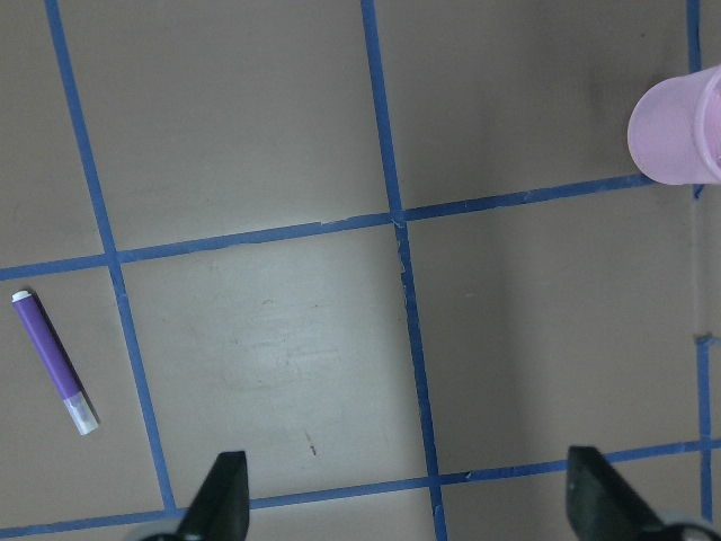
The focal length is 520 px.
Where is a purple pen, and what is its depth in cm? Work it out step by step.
Position in the image: (51, 354)
Endpoints: (19, 292), (91, 431)
Size in pixels = sqrt((91 - 19)**2 + (431 - 292)**2) = 157 px
True size ~ 13.4 cm
Distance from the camera = focal length * true size / size in pixels = 520 * 13.4 / 157 = 44.4 cm
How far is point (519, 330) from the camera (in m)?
0.442
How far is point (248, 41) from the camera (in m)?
0.402
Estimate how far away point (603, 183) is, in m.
0.419
